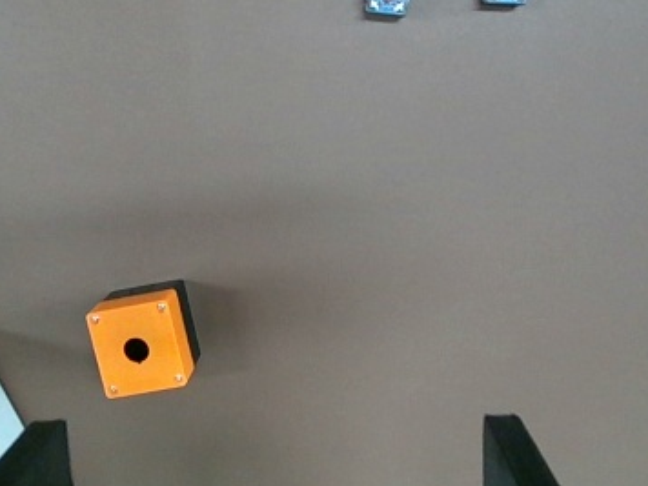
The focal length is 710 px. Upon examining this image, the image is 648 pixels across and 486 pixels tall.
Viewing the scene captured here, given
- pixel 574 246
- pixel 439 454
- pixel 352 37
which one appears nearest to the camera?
pixel 352 37

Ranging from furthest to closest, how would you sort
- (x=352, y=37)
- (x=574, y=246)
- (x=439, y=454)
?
(x=439, y=454) → (x=574, y=246) → (x=352, y=37)

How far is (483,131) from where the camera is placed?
61.4 cm

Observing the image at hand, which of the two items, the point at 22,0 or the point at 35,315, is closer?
the point at 22,0

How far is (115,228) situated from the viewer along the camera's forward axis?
0.65 meters

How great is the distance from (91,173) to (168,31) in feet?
0.48

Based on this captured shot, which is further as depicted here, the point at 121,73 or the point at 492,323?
the point at 492,323

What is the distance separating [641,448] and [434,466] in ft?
0.64

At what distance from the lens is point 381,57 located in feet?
1.97

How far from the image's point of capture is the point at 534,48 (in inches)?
23.41

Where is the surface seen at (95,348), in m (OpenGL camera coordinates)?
(-0.194, -0.089, -0.609)

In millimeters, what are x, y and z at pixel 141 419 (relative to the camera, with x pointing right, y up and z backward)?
(-175, -168, -692)

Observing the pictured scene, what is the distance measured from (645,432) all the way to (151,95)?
0.55 m

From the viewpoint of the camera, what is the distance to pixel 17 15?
603 millimetres

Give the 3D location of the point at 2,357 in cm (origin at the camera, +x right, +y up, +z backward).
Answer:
(-30.6, -10.8, -68.1)

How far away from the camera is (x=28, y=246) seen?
2.146 ft

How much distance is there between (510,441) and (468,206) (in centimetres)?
50.7

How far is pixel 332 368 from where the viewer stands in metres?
0.67

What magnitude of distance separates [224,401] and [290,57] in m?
0.33

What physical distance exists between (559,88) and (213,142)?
1.009ft

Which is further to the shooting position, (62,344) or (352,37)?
(62,344)

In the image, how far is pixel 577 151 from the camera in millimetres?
615

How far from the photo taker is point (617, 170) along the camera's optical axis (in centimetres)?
61.8
